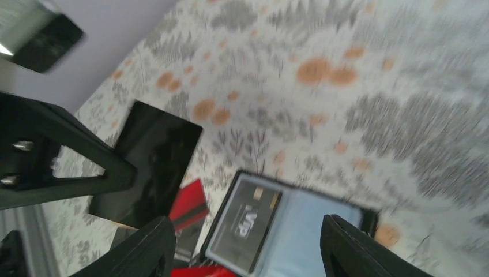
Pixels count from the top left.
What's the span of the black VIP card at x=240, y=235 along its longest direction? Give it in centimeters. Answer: 8.2
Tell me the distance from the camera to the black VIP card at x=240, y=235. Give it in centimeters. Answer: 25.6
